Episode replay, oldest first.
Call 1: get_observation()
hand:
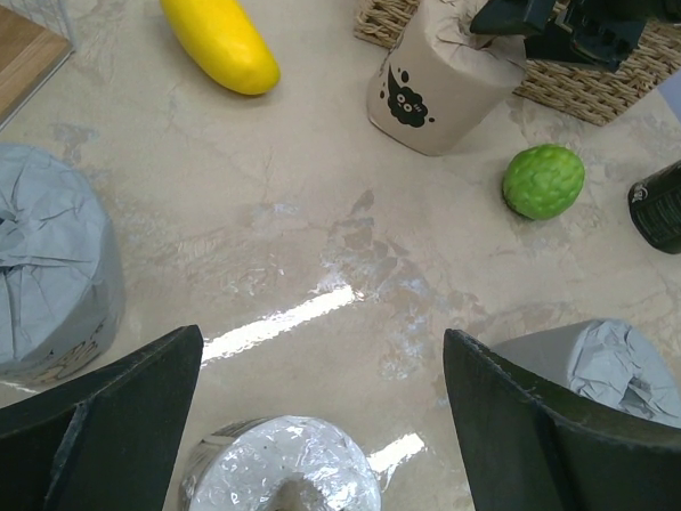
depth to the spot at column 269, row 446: 8.5 in.
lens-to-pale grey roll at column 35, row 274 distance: 7.9 in.
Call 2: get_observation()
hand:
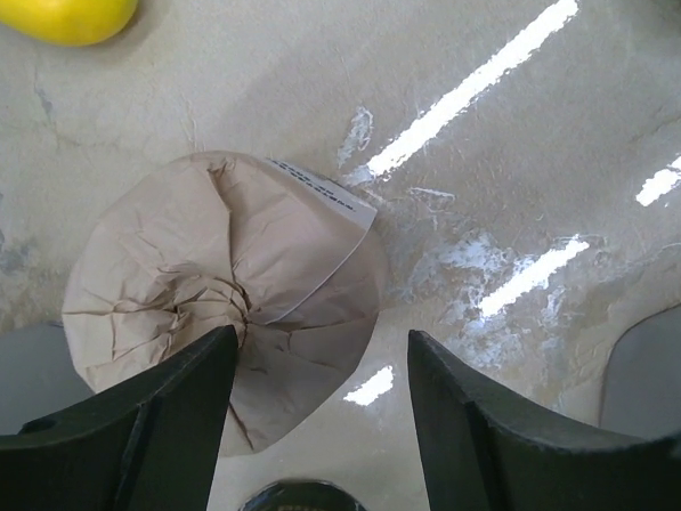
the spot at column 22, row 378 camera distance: 9.1 in.
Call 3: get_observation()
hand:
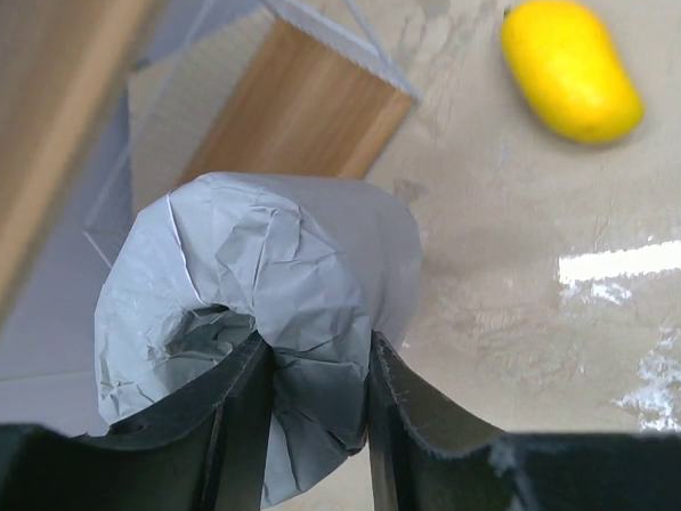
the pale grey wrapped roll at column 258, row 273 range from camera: 4.7 in.
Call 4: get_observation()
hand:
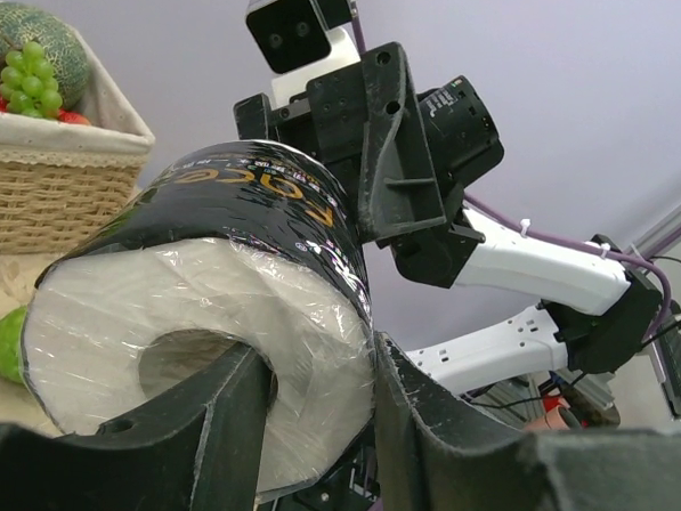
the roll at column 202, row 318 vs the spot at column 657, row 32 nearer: The roll at column 202, row 318.
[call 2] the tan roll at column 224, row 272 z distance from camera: 5.5 in.
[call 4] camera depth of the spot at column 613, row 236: 28.2 in.
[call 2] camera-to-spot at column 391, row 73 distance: 9.1 in.
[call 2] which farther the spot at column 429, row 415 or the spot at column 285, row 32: The spot at column 285, row 32.
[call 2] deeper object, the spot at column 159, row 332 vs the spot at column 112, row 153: The spot at column 112, row 153.
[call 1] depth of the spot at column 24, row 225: 8.0 in.
